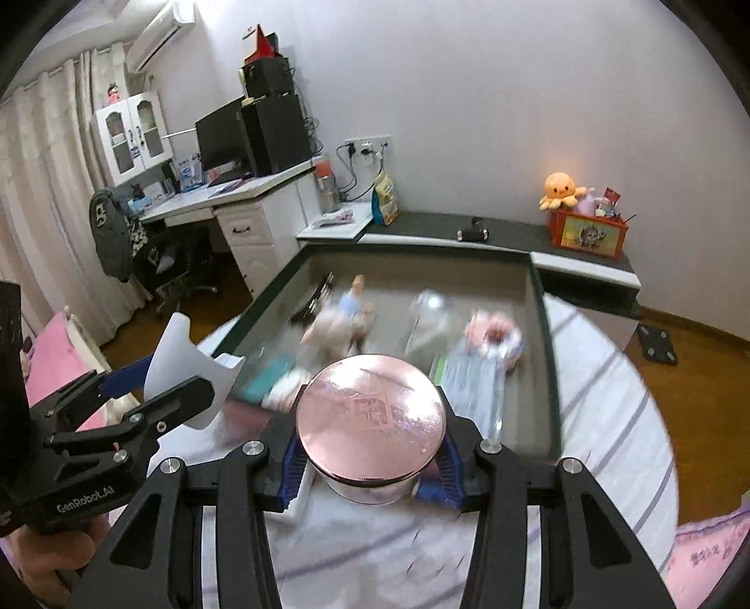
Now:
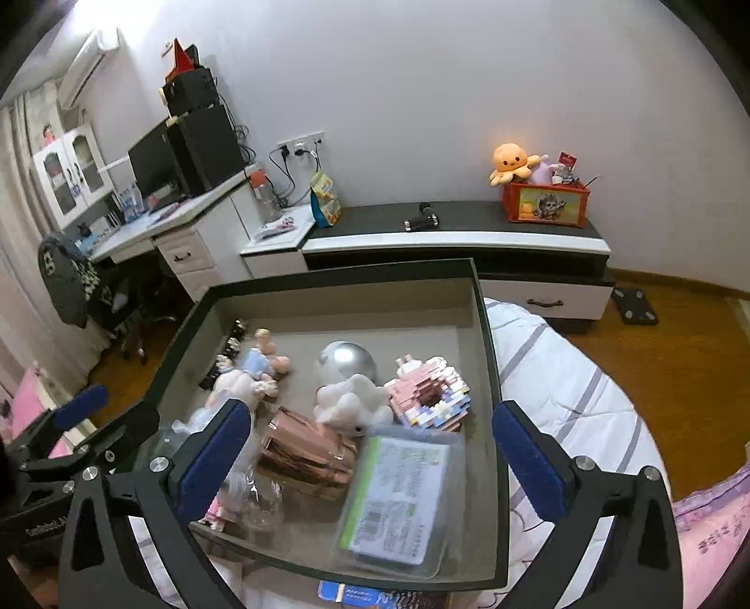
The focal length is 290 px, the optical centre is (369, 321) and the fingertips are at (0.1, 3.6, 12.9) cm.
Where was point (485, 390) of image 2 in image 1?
[535, 345]
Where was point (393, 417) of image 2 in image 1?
[467, 351]
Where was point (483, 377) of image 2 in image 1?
[533, 337]
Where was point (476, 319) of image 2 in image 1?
[530, 296]
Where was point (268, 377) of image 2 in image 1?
[361, 316]
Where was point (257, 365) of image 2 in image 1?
[349, 308]
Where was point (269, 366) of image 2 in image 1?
[361, 309]
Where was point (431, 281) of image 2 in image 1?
[496, 264]
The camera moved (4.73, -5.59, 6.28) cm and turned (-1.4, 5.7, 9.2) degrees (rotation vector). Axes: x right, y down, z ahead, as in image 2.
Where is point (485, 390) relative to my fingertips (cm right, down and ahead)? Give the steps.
Same point in image 1: (535, 345)
Lens distortion: too large to triangulate
Estimated depth ≈ 17.4 cm
Right of the camera ≈ 7.6 cm
Down from the camera ≈ 4.5 cm
Offset = (right, down, depth) - fingertips = (7.6, 4.5, 17.4) - (0.1, 3.6, 12.9) = (7.5, 0.9, 4.5) cm
Between the fingers? no
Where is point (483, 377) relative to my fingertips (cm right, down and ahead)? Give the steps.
Same point in image 1: (533, 337)
Lens distortion: too large to triangulate
Estimated depth ≈ 18.5 cm
Right of the camera ≈ 7.8 cm
Down from the camera ≈ 3.8 cm
Offset = (right, down, depth) - fingertips = (7.8, 3.8, 18.5) - (0.1, 3.6, 12.9) = (7.7, 0.2, 5.6) cm
Between the fingers? no
